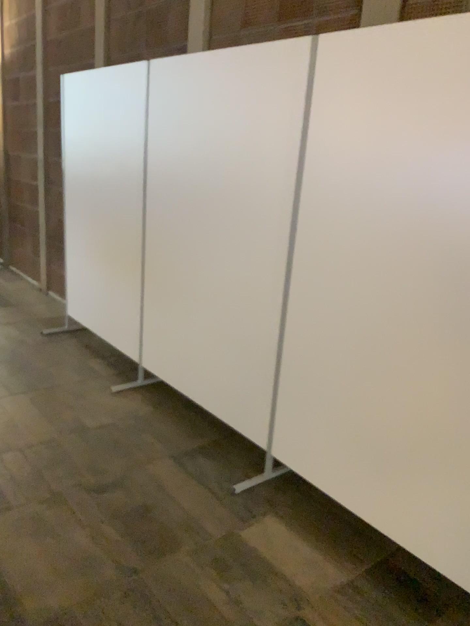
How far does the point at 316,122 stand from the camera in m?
2.04

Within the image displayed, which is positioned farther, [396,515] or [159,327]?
[159,327]

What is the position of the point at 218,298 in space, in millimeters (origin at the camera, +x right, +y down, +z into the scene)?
(-92, -65, 2670)

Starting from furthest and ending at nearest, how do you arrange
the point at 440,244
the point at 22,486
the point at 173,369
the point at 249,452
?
1. the point at 173,369
2. the point at 249,452
3. the point at 22,486
4. the point at 440,244

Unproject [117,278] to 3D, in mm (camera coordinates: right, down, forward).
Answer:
(-787, -215, 3506)

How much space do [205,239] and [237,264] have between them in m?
0.27

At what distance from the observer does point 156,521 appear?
218 centimetres

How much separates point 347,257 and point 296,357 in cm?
52

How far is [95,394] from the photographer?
3254 millimetres

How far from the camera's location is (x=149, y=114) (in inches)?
116

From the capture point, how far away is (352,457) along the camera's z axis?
2.10 m

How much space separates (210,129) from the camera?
255cm

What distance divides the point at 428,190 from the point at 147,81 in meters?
1.85

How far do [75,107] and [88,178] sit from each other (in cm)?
49

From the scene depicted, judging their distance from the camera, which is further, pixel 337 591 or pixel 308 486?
pixel 308 486

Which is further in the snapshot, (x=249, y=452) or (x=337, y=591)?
(x=249, y=452)

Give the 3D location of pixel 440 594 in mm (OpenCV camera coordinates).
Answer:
(752, 1041, 1939)

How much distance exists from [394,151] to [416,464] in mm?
1090

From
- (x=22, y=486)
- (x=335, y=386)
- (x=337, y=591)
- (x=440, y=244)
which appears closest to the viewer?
(x=440, y=244)

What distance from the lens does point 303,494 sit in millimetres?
2416

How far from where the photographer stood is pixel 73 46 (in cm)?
429

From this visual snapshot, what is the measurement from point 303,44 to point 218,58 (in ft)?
1.78

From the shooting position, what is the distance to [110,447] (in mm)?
2688
